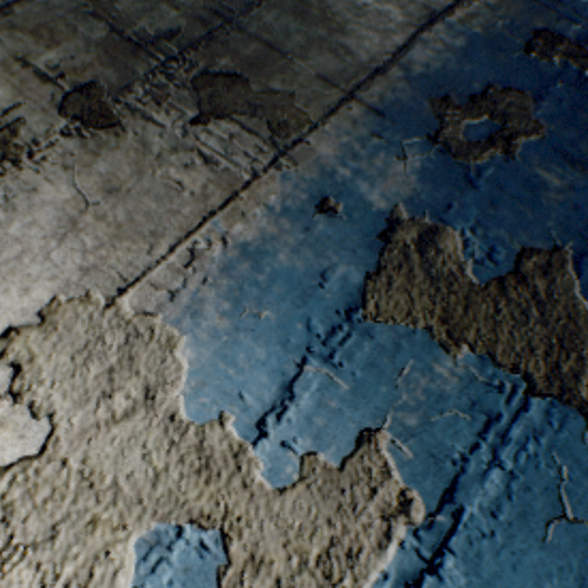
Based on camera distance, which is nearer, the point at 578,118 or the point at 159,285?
the point at 159,285

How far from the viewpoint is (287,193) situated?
4.73 feet

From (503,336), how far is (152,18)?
106 cm

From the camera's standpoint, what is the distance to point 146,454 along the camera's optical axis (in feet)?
3.28

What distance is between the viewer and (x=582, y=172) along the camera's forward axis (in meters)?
1.75

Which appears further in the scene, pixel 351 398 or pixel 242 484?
pixel 351 398

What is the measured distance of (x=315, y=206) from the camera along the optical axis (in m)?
1.44

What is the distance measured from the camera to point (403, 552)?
103 cm

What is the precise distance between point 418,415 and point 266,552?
14.9 inches

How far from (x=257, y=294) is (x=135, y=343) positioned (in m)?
0.25

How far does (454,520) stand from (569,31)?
154 cm

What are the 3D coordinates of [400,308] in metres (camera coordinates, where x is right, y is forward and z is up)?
(0.19, 1.34, -0.04)

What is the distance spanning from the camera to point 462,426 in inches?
47.6

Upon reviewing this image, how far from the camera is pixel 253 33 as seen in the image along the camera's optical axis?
1.74 m

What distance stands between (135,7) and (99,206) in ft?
2.05

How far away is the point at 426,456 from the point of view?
115cm

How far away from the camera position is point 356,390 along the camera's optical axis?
119 cm

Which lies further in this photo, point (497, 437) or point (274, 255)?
point (274, 255)

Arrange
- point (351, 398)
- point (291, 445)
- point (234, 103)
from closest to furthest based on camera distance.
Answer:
point (291, 445) → point (351, 398) → point (234, 103)

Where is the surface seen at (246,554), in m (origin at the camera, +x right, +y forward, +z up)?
(-0.07, 0.95, -0.38)

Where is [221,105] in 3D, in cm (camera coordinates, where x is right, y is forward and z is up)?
(-17, 155, 39)

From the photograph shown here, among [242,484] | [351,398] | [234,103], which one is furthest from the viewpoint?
[234,103]

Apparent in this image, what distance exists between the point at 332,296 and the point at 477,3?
1.17m
